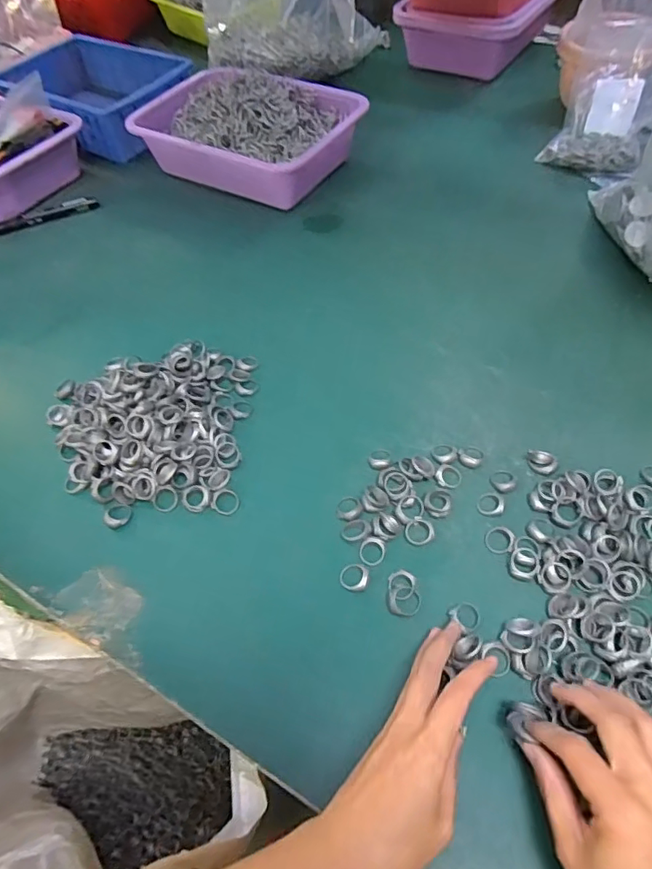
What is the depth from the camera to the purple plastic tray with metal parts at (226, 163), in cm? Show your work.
Edge pixels: (146, 104), (346, 160)
True span across the view ≈ 30.4 cm
Span in the image = sqrt((346 - 146)^2 + (160 - 104)^2) = 208 px
Focal length ≈ 540 px
Distance from the camera = focal length * true span / span in the image = 540 * 30.4 / 208 = 78.9 cm
